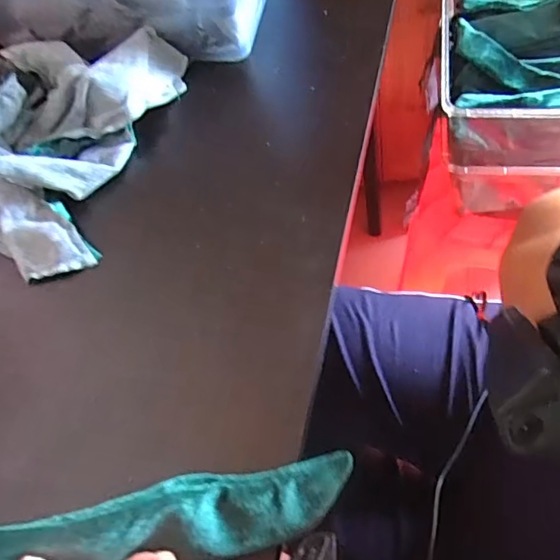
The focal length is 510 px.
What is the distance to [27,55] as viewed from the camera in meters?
0.451

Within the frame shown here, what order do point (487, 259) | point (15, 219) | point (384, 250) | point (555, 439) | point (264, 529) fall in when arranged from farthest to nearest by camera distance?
1. point (384, 250)
2. point (487, 259)
3. point (15, 219)
4. point (264, 529)
5. point (555, 439)

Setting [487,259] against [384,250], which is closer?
[487,259]

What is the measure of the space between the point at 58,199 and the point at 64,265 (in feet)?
0.198

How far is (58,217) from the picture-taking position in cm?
40.6

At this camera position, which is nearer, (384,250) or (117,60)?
(117,60)

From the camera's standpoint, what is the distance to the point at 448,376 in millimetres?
455

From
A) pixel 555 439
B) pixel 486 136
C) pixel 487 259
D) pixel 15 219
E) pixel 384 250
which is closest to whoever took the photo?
pixel 555 439

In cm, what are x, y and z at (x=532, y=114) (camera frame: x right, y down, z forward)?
(25.0, -16.3, 45.2)

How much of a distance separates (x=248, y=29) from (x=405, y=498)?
478 millimetres

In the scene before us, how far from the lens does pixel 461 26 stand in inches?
21.55

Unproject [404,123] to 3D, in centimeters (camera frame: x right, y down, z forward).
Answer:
(28.5, -35.4, 108.2)

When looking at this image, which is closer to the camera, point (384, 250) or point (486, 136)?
point (486, 136)

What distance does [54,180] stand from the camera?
0.415 metres

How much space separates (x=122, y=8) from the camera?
0.448 metres

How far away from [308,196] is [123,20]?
0.288 meters

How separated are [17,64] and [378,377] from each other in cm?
40.8

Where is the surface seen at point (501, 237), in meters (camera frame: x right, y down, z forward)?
(0.310, -0.059, 0.660)

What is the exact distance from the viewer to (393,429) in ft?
1.560

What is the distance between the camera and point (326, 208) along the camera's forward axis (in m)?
0.663

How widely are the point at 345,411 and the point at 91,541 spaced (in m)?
0.302

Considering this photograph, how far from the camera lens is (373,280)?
1.137 m

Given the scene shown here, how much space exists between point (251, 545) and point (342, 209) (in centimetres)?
46.9
